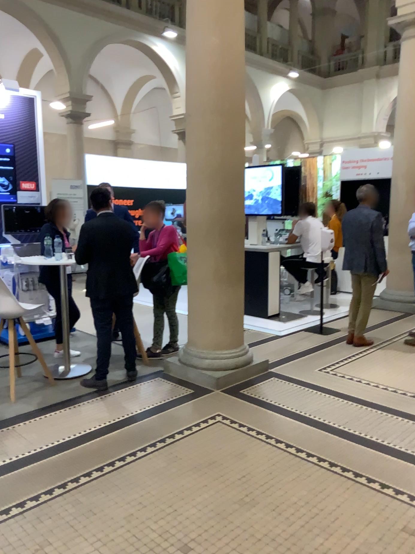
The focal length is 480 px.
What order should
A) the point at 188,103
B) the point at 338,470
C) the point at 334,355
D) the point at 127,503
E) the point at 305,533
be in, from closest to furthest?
the point at 305,533 < the point at 127,503 < the point at 338,470 < the point at 188,103 < the point at 334,355

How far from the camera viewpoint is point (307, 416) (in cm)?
351

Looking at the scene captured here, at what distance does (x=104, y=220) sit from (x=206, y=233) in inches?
33.8

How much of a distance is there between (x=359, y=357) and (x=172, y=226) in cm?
232

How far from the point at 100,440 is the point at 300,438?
1.33 metres

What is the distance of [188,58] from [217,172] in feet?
3.23

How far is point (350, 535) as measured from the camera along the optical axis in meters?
2.24

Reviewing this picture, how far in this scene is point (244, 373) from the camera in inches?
172

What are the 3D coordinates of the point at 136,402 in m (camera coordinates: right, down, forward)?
(-0.56, 0.99, 3.76)

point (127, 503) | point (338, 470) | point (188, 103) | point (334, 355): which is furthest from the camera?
point (334, 355)

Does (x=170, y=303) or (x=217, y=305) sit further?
(x=170, y=303)

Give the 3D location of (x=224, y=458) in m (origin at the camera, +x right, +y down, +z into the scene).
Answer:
(0.10, 1.12, 2.92)

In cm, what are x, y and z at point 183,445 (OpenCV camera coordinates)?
(-15, 109, 308)

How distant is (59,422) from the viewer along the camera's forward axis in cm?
342

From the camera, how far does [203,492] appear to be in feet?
8.47

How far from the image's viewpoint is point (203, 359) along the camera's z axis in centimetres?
433

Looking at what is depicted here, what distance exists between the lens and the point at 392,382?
164 inches

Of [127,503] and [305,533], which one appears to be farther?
[127,503]

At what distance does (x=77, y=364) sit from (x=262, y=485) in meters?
2.52

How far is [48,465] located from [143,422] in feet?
2.47

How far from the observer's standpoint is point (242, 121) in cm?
408

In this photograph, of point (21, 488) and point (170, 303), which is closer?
point (21, 488)

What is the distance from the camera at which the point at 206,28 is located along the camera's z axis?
3877mm
